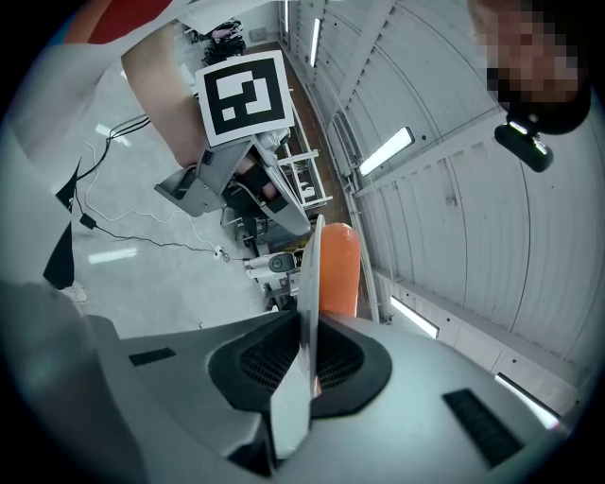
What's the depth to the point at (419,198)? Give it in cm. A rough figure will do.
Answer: 163 centimeters
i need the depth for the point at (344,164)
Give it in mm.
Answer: 2899 millimeters
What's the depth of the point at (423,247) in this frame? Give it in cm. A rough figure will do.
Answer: 177 centimeters
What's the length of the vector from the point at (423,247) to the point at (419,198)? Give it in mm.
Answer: 719 millimeters
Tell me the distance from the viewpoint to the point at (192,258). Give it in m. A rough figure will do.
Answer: 1.29 meters
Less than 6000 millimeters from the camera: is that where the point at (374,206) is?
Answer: yes
